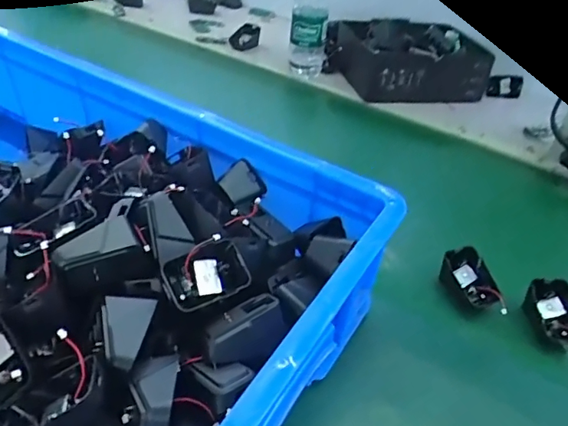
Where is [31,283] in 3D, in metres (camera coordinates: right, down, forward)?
(-0.198, 0.055, 0.392)

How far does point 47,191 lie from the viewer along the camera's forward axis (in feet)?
1.583

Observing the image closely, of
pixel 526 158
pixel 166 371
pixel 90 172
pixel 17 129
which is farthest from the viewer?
pixel 526 158

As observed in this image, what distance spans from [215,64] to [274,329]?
2.887 feet

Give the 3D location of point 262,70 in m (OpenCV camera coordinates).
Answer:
(-0.046, -0.306, 1.067)

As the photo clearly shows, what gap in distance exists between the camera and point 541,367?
0.507 m

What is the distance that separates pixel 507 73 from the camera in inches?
40.05

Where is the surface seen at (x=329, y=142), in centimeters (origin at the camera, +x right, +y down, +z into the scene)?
(9.9, -15.2, 107.7)

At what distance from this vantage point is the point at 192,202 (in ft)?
1.466

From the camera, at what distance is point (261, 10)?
1236mm

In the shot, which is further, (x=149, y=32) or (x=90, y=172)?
(x=149, y=32)

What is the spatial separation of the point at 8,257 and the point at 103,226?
0.081m

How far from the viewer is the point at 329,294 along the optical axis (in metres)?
0.359

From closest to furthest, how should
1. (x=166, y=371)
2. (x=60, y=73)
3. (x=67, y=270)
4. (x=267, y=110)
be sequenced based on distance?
(x=166, y=371)
(x=67, y=270)
(x=60, y=73)
(x=267, y=110)

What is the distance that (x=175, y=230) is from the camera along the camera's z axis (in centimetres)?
42.8

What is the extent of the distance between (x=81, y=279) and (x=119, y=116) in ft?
0.850

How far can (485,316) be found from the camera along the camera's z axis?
540 millimetres

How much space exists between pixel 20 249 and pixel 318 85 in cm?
72.0

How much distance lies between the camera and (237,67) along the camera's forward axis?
1107mm

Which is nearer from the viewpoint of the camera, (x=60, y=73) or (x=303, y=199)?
(x=303, y=199)

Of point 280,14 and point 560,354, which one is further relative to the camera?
point 280,14

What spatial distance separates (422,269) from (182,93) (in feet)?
2.683

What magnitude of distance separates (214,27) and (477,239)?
0.727 meters
